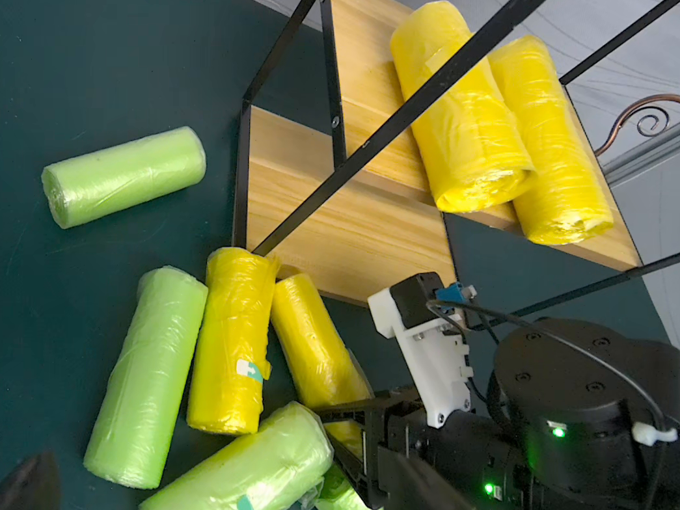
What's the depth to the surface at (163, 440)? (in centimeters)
About 27.5 cm
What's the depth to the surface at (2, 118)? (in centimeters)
About 31.8 cm
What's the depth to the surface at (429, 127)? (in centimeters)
About 29.6 cm
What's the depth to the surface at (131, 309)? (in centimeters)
About 32.7 cm
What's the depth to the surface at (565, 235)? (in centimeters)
About 33.2 cm
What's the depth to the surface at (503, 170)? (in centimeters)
About 28.1 cm
